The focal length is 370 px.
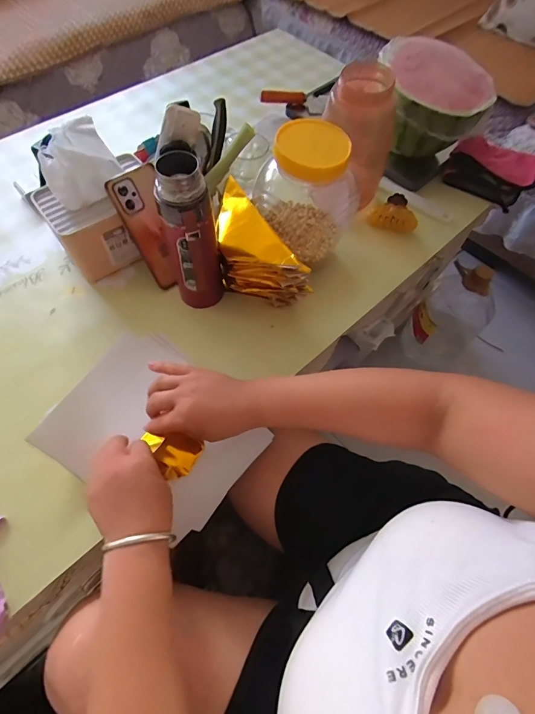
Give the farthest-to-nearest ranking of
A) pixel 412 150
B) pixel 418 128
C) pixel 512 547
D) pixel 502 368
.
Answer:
pixel 502 368 > pixel 412 150 > pixel 418 128 > pixel 512 547

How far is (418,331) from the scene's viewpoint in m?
1.00

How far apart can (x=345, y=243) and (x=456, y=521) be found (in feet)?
1.49

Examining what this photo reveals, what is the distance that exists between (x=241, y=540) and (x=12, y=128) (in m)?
1.25

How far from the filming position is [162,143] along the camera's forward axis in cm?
53.1

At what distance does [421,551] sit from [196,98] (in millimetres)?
947

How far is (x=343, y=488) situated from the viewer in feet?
1.71

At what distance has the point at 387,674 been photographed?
23.5 cm

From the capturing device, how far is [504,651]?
0.21 metres

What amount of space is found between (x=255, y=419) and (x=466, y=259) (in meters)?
1.24

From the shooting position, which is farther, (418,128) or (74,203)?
(418,128)

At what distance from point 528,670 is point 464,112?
710 mm

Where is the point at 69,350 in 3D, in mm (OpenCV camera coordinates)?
(-287, -10, 533)

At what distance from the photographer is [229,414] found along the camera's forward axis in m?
0.41

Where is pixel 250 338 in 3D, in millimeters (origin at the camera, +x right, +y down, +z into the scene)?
(-26, -27, 549)

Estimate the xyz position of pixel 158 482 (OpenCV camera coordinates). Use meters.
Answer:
(-0.110, 0.128, 0.374)

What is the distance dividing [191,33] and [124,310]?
4.122ft

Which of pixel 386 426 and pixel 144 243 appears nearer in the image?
pixel 386 426

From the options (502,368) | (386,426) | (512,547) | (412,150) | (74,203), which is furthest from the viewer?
(502,368)

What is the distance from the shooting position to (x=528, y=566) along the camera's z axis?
0.734 ft

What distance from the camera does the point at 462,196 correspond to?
2.282 feet

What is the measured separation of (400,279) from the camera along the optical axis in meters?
0.63

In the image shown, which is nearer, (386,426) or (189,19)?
(386,426)
